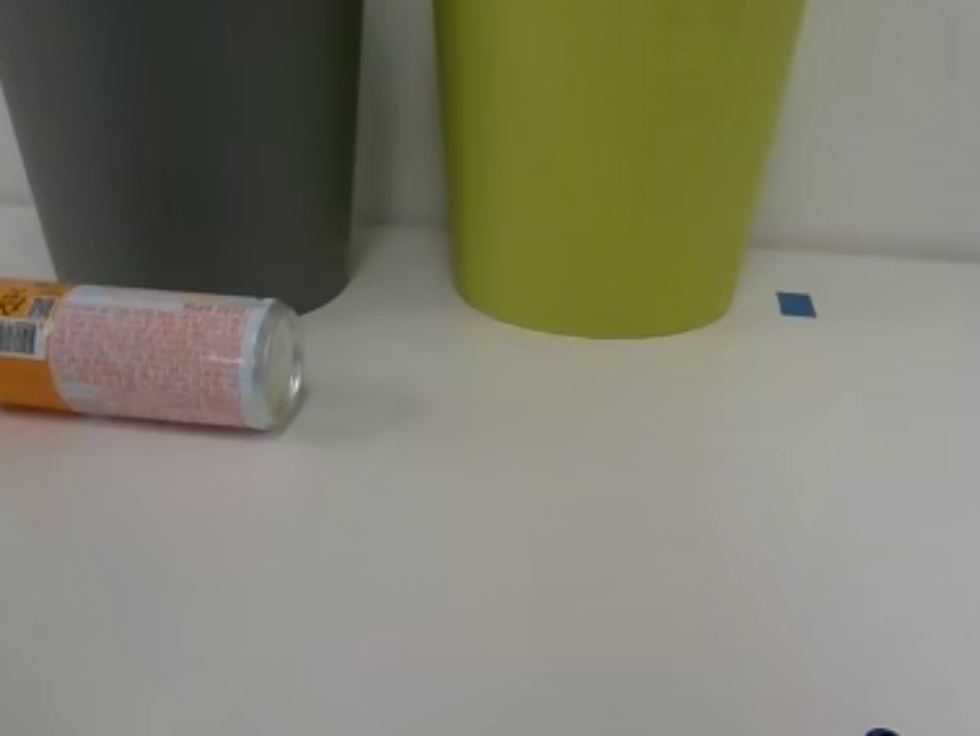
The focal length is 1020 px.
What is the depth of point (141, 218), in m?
0.476
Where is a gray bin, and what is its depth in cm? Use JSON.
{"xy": [177, 40], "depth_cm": 43.2}
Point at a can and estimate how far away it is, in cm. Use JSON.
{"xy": [86, 351], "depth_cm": 39.5}
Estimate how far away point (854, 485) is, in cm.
39.5
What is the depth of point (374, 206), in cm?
66.5
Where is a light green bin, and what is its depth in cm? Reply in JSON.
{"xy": [618, 40], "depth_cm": 43.8}
